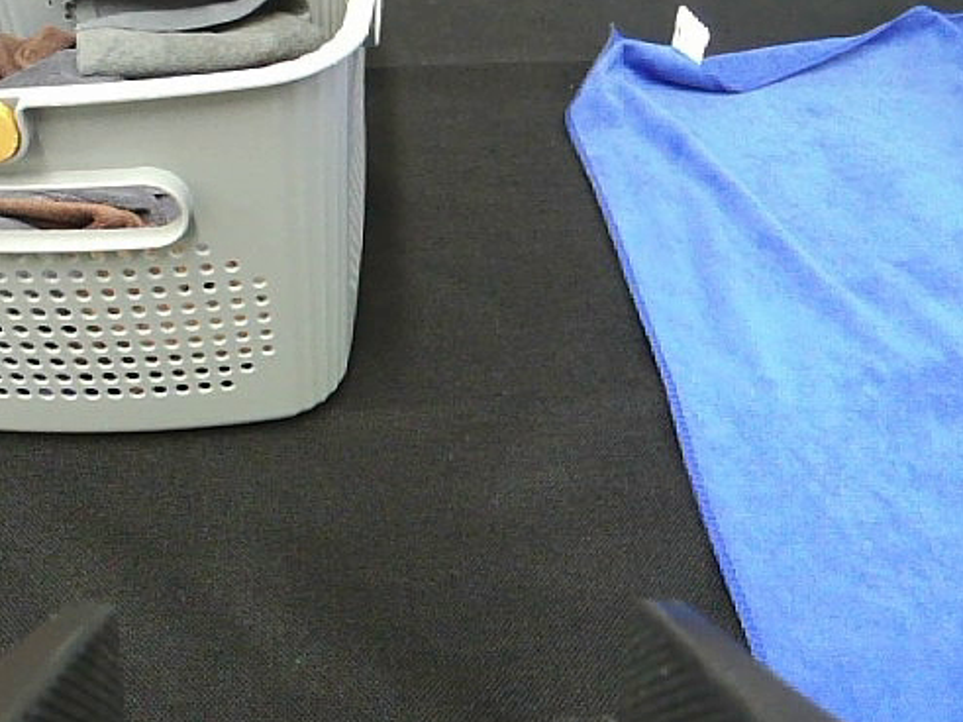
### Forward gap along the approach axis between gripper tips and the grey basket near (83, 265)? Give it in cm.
29.3 centimetres

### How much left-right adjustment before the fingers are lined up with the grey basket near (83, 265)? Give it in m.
0.113 metres to the left

